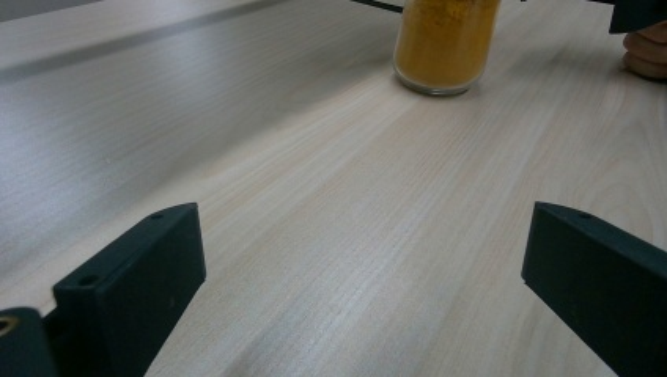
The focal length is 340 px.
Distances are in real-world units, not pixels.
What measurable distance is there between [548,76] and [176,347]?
0.434 metres

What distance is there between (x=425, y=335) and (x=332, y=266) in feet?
0.190

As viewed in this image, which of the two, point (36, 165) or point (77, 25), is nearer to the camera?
point (36, 165)

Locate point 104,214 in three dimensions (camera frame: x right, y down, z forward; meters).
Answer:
(-0.143, 0.016, 0.212)

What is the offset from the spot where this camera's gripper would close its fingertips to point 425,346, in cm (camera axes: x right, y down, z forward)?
(3.2, 6.4, 4.1)

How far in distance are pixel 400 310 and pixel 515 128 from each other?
0.702 feet

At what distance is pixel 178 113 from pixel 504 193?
272 millimetres

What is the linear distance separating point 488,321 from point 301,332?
90 millimetres

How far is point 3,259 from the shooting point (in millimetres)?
186

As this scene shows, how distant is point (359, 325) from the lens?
162 millimetres

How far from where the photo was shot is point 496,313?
168 mm

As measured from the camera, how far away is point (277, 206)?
0.220 metres

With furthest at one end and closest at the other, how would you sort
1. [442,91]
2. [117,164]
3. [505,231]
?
[442,91], [117,164], [505,231]

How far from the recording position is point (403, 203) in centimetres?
22.5

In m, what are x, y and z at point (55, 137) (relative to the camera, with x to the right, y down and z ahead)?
(-0.222, -0.041, 0.270)

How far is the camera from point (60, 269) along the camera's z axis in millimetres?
182

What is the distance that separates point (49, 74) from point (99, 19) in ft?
0.568

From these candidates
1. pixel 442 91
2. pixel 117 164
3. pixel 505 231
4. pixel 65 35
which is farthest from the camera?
pixel 65 35

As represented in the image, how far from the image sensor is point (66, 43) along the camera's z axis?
406 millimetres

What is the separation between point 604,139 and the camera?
0.947ft

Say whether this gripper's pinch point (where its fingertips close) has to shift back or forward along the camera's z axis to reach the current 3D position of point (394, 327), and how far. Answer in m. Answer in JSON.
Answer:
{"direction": "forward", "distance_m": 0.047}

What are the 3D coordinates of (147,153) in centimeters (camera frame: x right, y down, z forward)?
(-14.2, -2.7, 25.9)

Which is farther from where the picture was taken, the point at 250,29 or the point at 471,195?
the point at 250,29

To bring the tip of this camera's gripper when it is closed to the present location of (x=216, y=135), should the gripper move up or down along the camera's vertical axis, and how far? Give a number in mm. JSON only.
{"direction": "up", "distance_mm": 51}

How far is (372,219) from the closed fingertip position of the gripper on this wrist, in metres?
0.101

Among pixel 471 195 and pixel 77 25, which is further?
pixel 77 25

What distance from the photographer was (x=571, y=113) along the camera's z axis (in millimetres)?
319
